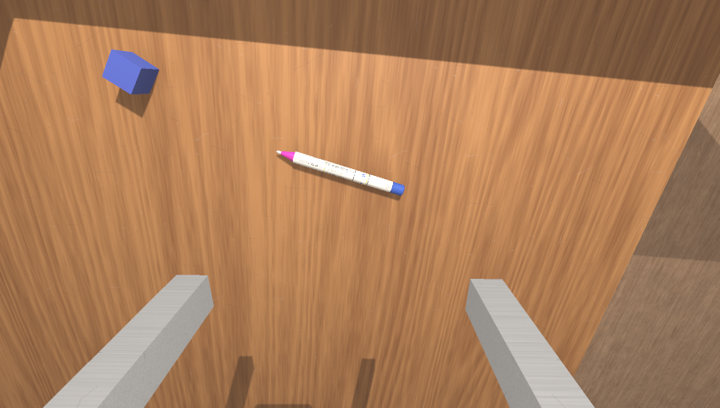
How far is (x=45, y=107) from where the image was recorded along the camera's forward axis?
307 millimetres

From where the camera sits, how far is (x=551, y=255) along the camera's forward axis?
1.224 ft

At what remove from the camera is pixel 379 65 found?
294 mm

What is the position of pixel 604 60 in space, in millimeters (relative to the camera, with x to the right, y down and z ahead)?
(235, -137, 294)

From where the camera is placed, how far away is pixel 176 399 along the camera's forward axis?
1.520 feet

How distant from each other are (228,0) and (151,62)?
9.6 cm

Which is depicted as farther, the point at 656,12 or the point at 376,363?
the point at 376,363

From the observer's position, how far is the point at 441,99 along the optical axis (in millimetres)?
306

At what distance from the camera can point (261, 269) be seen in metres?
0.379

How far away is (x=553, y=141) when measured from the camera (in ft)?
1.057

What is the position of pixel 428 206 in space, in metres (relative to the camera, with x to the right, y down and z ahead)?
(0.078, 0.003, 0.349)

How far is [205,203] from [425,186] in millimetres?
248

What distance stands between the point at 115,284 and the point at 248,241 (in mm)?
185

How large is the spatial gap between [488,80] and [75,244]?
0.500 metres

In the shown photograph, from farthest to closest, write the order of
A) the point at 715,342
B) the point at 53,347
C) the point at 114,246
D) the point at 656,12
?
the point at 715,342 > the point at 53,347 > the point at 114,246 > the point at 656,12

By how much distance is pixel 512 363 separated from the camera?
0.298 ft

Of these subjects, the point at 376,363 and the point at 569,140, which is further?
the point at 376,363
